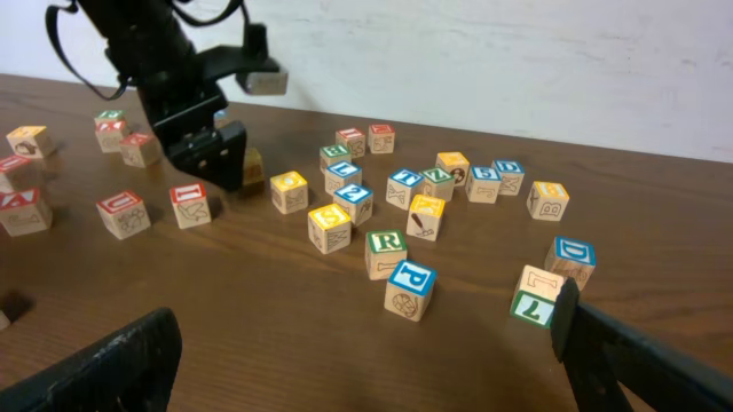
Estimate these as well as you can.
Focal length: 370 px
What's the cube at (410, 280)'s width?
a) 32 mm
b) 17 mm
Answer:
a
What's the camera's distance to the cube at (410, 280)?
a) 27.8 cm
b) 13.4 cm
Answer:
a
